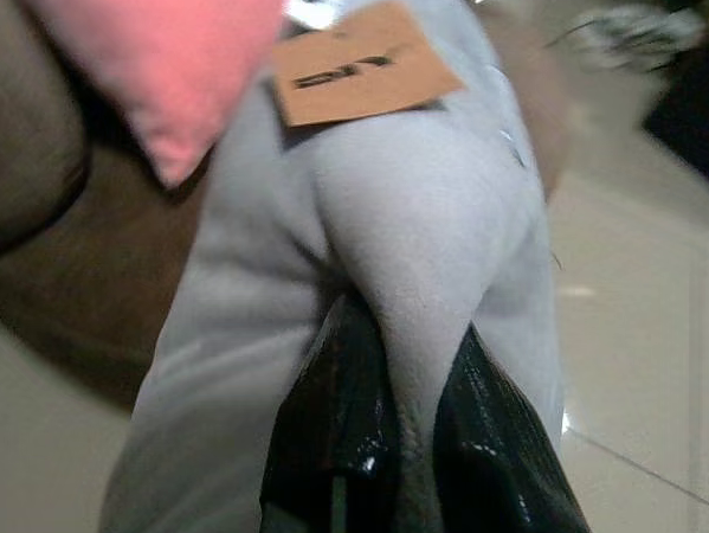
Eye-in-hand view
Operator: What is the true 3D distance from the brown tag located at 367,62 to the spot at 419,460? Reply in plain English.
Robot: Straight line: 11.1 cm.
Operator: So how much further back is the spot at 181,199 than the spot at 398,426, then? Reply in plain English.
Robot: Approximately 34.6 cm.
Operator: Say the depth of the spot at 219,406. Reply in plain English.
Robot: Approximately 10.4 cm.
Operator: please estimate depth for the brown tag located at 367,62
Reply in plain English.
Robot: Its depth is about 13.8 cm.
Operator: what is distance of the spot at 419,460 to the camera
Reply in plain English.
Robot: Its depth is about 6.5 cm.
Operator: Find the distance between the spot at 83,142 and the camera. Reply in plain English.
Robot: I'd estimate 41.6 cm.
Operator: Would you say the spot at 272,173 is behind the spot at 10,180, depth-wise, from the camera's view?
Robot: No.
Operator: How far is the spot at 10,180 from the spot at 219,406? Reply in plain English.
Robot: The distance is about 35.2 cm.
